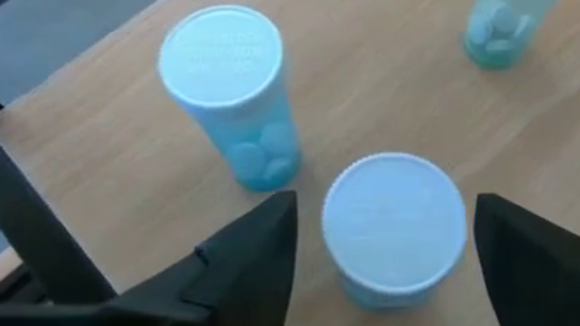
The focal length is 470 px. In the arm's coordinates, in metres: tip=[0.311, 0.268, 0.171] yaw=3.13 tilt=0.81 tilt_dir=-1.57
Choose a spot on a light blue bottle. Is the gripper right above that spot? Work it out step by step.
Light blue bottle: pixel (393, 229)
Going straight down, the gripper lands at: (396, 216)
Offset right in the picture ≈ -0.002 m
Offset up in the picture ≈ -0.010 m
Picture right, in the arm's axes = (cos(yaw), sin(yaw)) = (cos(3.13), sin(3.13)) = (-1.000, 0.012)
Picture up, in the arm's axes = (-sin(yaw), cos(yaw)) = (-0.012, -1.000)
Move = offset right × picture right + offset up × picture up = -0.002 × (-1.000, 0.012) + (-0.010) × (-0.012, -1.000) = (0.002, 0.010) m
Target = tip + move = (0.311, 0.268) + (0.002, 0.010) = (0.313, 0.278) m
Length of the move = √(0.002² + 0.010²) = 0.010 m
Lined up (within 0.02 m)? 0.010 < 0.02, so yes
